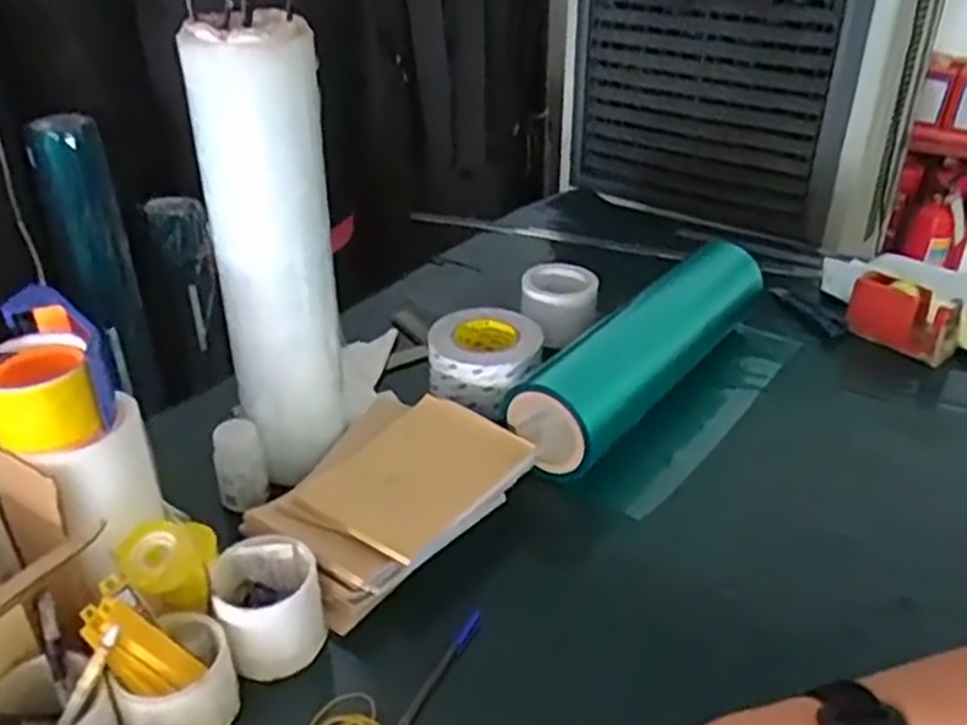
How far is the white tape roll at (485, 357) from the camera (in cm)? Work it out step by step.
Edge pixels: (428, 359), (541, 359)
Real span: about 14.0 cm
Span in the image = 541 - 428 = 113 px
Focal length: about 840 px
Distance from the camera = focal length * real span / span in the image = 840 * 14.0 / 113 = 104.1 cm
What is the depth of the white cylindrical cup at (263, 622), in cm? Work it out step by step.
Edge pixels: (269, 535), (269, 681)
Real span: about 12.3 cm
Span in the image = 681 - 535 = 146 px
Distance from the camera = focal length * real span / span in the image = 840 * 12.3 / 146 = 70.8 cm
